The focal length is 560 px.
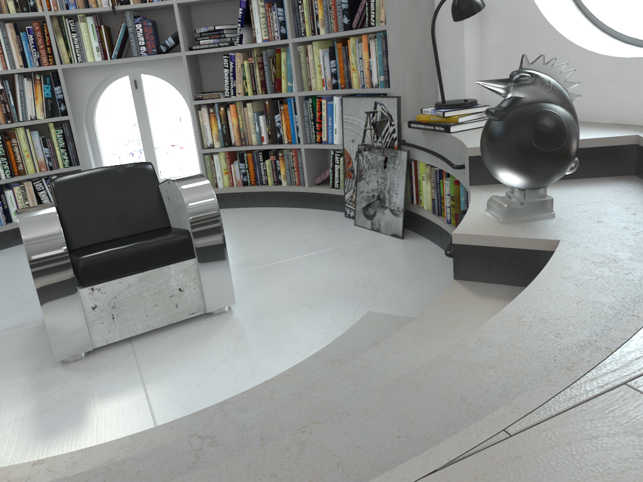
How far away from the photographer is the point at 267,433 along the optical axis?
126 cm

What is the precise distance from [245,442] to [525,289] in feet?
2.58

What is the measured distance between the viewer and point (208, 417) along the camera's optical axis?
163 centimetres

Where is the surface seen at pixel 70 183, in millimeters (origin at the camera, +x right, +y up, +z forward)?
(-1243, 202, 2759)

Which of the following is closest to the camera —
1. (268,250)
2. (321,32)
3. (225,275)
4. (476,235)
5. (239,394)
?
(239,394)

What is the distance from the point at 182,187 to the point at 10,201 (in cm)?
237

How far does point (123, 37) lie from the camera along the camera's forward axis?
4338 mm

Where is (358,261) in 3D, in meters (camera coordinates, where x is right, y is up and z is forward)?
(0.21, -0.21, 3.19)

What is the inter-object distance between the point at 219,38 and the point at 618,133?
3.00m

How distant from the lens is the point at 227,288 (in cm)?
267

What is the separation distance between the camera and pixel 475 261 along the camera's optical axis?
6.25 ft

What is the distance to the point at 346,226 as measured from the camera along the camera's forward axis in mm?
3842

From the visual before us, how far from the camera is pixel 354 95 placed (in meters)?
3.88

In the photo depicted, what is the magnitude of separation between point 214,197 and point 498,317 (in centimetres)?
161

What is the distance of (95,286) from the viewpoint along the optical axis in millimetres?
2369

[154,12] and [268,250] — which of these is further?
[154,12]

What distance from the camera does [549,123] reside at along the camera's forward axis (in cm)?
180

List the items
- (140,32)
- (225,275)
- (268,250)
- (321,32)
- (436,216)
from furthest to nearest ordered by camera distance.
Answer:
(140,32) → (321,32) → (268,250) → (436,216) → (225,275)

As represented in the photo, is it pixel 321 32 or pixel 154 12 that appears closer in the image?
pixel 321 32

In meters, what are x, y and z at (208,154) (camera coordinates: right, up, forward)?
(-0.96, 0.59, 4.70)

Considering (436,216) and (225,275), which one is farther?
(436,216)

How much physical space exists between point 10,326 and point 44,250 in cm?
84

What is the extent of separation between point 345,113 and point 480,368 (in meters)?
2.94
